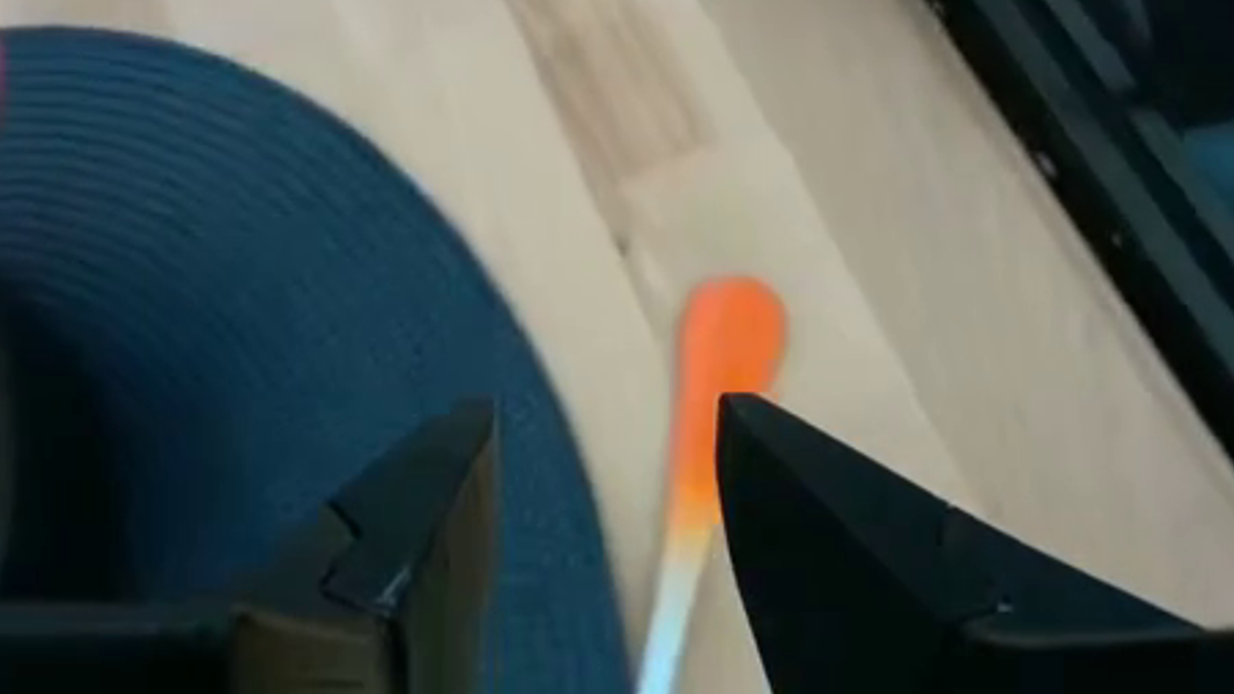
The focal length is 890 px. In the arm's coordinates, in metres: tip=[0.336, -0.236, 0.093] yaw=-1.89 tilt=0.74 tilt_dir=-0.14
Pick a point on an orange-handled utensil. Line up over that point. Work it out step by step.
Orange-handled utensil: at (719, 371)
Going straight down, the gripper lands at: (621, 527)
Offset right in the image ≈ 0.025 m
Offset up in the image ≈ 0.035 m
Image right, in the arm's axes = (cos(yaw), sin(yaw)) = (cos(-1.89), sin(-1.89)) = (-0.314, -0.949)
Image up, in the arm's axes = (-sin(yaw), cos(yaw)) = (0.949, -0.314)
Move = offset right · image right + offset up · image up = 0.025 · (-0.314, -0.949) + 0.035 · (0.949, -0.314) = (0.025, -0.035) m
Target = tip + move = (0.336, -0.236) + (0.025, -0.035) = (0.361, -0.271) m
Length of the move = √(0.025² + (-0.035)²) = 0.043 m
Lined up already (within 0.02 m)? 0.043 ≥ 0.02, so no
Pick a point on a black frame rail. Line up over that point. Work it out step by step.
Black frame rail: at (1101, 80)
Going straight down, the gripper lands at: (621, 527)
Offset right in the image ≈ 0.119 m
Offset up in the image ≈ 0.098 m
Image right, in the arm's axes = (cos(yaw), sin(yaw)) = (cos(-1.89), sin(-1.89)) = (-0.314, -0.949)
Image up, in the arm's axes = (-sin(yaw), cos(yaw)) = (0.949, -0.314)
Move = offset right · image right + offset up · image up = 0.119 · (-0.314, -0.949) + 0.098 · (0.949, -0.314) = (0.056, -0.144) m
Target = tip + move = (0.336, -0.236) + (0.056, -0.144) = (0.392, -0.380) m
Length of the move = √(0.056² + (-0.144)²) = 0.155 m
Lined up already (within 0.02 m)? 0.155 ≥ 0.02, so no
